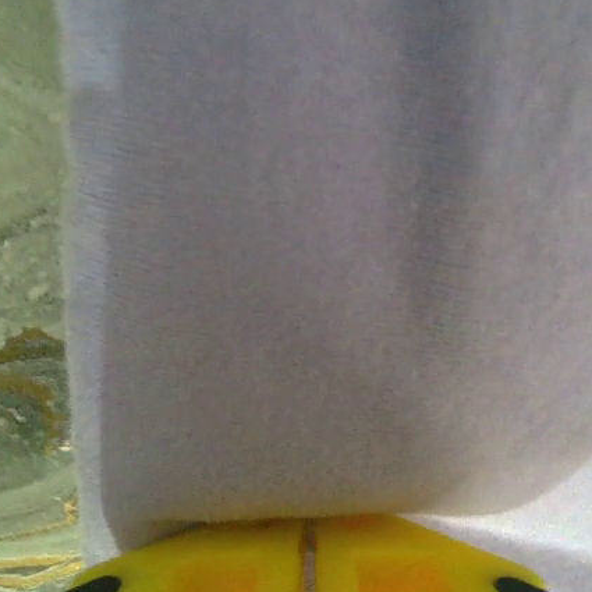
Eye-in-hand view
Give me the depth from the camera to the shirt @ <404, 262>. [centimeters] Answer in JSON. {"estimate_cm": 8.4}
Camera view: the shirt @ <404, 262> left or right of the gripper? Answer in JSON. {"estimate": "right"}
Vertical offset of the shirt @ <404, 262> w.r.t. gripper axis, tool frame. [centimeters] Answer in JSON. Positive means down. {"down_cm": -4.3}
